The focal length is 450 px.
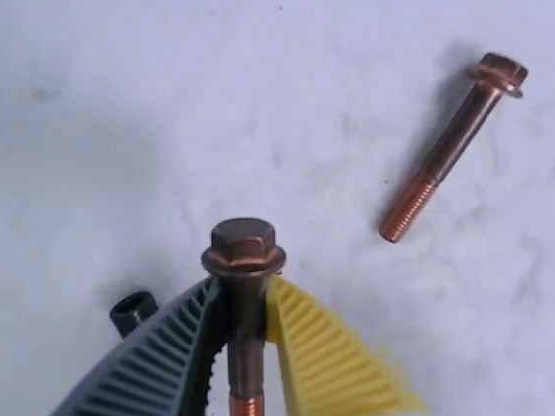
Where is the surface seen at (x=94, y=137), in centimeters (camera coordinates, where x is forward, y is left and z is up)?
(16.6, 6.8, 2.6)

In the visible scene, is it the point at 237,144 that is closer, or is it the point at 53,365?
the point at 237,144

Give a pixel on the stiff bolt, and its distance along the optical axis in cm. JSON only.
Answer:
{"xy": [244, 276], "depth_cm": 11.2}

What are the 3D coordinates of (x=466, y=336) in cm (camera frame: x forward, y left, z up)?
(19.9, -8.3, -5.6)

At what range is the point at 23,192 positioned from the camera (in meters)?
0.171

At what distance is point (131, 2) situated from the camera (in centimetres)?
15.3

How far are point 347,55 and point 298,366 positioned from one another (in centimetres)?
11.1

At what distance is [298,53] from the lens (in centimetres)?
16.0

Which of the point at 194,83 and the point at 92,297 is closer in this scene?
the point at 194,83

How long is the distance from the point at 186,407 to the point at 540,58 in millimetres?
165

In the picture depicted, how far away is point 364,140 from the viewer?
170 mm

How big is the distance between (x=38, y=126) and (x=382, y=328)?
160 mm

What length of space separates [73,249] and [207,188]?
2.37 inches

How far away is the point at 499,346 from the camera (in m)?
0.201

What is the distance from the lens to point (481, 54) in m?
0.163

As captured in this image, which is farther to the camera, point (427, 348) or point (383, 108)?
point (427, 348)

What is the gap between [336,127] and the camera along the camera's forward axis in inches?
6.64

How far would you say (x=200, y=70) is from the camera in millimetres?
160
